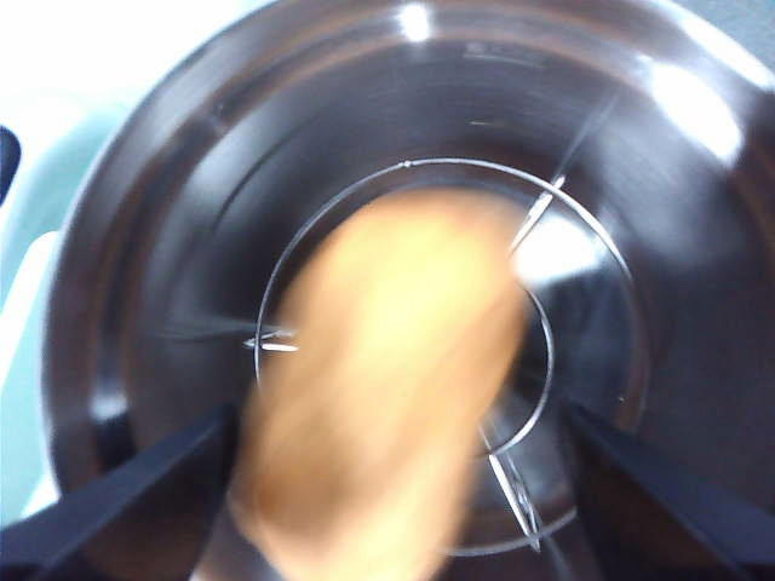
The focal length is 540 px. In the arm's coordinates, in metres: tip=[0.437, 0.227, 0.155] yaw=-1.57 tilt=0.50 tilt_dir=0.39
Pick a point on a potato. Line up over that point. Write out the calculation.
Potato: at (382, 392)
Where the gripper would land: (401, 419)
Gap right in the image ≈ -0.002 m
Gap up in the image ≈ 0.007 m
Image right, in the arm's axes = (cos(yaw), sin(yaw)) = (cos(-1.57), sin(-1.57)) = (0.001, -1.000)
Image up, in the arm's axes = (-sin(yaw), cos(yaw)) = (1.000, 0.001)
Move = gap right × image right + gap up × image up = -0.002 × (0.001, -1.000) + 0.007 × (1.000, 0.001) = (0.007, 0.002) m
Target = tip + move = (0.437, 0.227) + (0.007, 0.002) = (0.444, 0.229) m
Length of the move = √(0.007² + 0.002²) = 0.007 m
Lined up before moving (within 0.02 m)? 0.007 < 0.02, so yes
